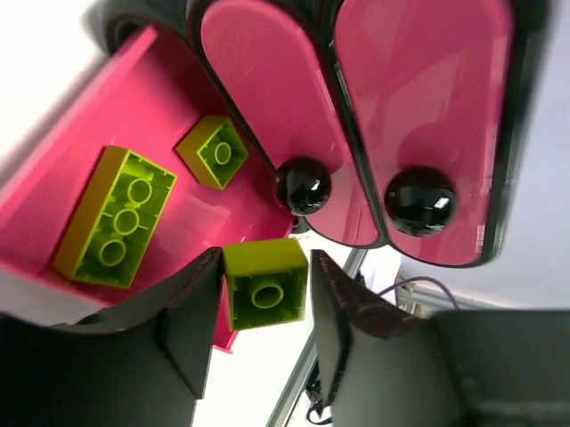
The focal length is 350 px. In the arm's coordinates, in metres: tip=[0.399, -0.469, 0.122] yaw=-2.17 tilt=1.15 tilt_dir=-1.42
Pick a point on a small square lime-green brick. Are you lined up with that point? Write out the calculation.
Small square lime-green brick: pixel (214, 150)
Where the gripper would land if it went straight down: (265, 256)
Gap right in the image ≈ 0.040 m (as if seen from straight overhead; perspective puts the point's pixel left of the landing spot)
Gap up in the image ≈ 0.043 m
Image right, in the arm's axes = (cos(yaw), sin(yaw)) = (cos(-2.17), sin(-2.17)) = (-0.564, -0.826)
Image up, in the arm's axes = (-sin(yaw), cos(yaw)) = (0.826, -0.564)
Move = gap right × image right + gap up × image up = 0.040 × (-0.564, -0.826) + 0.043 × (0.826, -0.564) = (0.013, -0.057) m
Goal = tip + move = (0.399, -0.469) + (0.013, -0.057) = (0.412, -0.526) m
Distance to move = √(0.013² + (-0.057)²) = 0.058 m
Lined up (within 0.02 m)? 0.058 ≥ 0.02, so no
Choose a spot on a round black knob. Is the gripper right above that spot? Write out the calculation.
Round black knob: pixel (302, 186)
Where the gripper would land if it went straight down: (265, 256)
Gap right in the image ≈ 0.035 m
Gap up in the image ≈ 0.026 m
Image right, in the arm's axes = (cos(yaw), sin(yaw)) = (cos(-2.17), sin(-2.17)) = (-0.564, -0.826)
Image up, in the arm's axes = (-sin(yaw), cos(yaw)) = (0.826, -0.564)
Move = gap right × image right + gap up × image up = 0.035 × (-0.564, -0.826) + 0.026 × (0.826, -0.564) = (0.002, -0.044) m
Goal = tip + move = (0.399, -0.469) + (0.002, -0.044) = (0.401, -0.513) m
Distance to move = √(0.002² + (-0.044)²) = 0.044 m
Lined up (within 0.02 m)? 0.044 ≥ 0.02, so no
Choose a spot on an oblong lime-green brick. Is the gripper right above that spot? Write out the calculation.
Oblong lime-green brick: pixel (114, 218)
Where the gripper would land if it went straight down: (265, 256)
Gap right in the image ≈ -0.023 m
Gap up in the image ≈ 0.012 m
Image right, in the arm's axes = (cos(yaw), sin(yaw)) = (cos(-2.17), sin(-2.17)) = (-0.564, -0.826)
Image up, in the arm's axes = (-sin(yaw), cos(yaw)) = (0.826, -0.564)
Move = gap right × image right + gap up × image up = -0.023 × (-0.564, -0.826) + 0.012 × (0.826, -0.564) = (0.023, 0.012) m
Goal = tip + move = (0.399, -0.469) + (0.023, 0.012) = (0.422, -0.457) m
Distance to move = √(0.023² + 0.012²) = 0.026 m
Lined up (within 0.02 m)? 0.026 ≥ 0.02, so no
